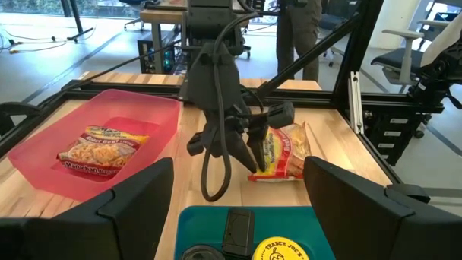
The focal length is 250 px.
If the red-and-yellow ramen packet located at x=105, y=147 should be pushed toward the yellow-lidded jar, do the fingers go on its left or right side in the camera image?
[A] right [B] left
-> [B] left
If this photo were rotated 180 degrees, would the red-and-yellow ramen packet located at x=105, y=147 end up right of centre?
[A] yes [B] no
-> [A] yes
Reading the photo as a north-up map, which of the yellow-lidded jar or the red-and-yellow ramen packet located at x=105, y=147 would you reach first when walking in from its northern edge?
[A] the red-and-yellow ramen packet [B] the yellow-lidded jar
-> [A] the red-and-yellow ramen packet
